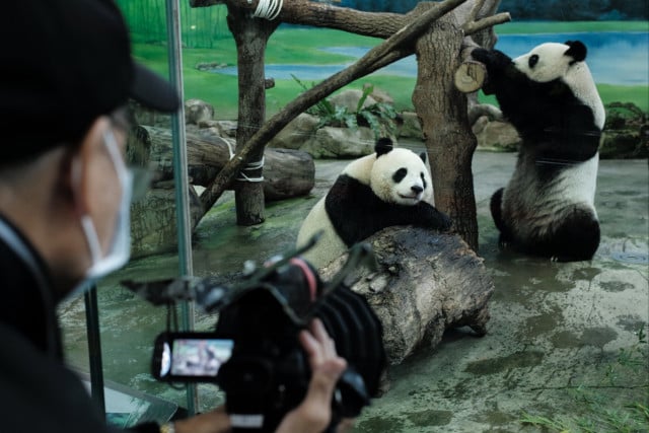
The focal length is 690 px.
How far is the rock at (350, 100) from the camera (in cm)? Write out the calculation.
Edges: (328, 98), (377, 102)
Real size ≈ 22.1 cm
Size in pixels = √((377 - 328)² + (102 - 98)²) = 49 px
Depth = focal length × real size / size in pixels = 690 × 22.1 / 49 = 311.2 cm
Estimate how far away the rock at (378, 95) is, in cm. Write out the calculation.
Edges: (363, 86), (394, 103)
Real size ≈ 16.1 cm
Size in pixels = √((394 - 363)² + (103 - 86)²) = 35 px
Depth = focal length × real size / size in pixels = 690 × 16.1 / 35 = 317.4 cm
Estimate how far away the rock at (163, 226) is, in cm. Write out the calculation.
Edges: (167, 187), (167, 253)
Real size ≈ 22.6 cm
Size in pixels = 253 - 187 = 66 px
Depth = focal length × real size / size in pixels = 690 × 22.6 / 66 = 236.3 cm
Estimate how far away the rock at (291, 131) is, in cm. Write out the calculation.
Edges: (268, 146), (319, 118)
Real size ≈ 27.2 cm
Size in pixels = √((319 - 268)² + (146 - 118)²) = 58 px
Depth = focal length × real size / size in pixels = 690 × 27.2 / 58 = 323.6 cm
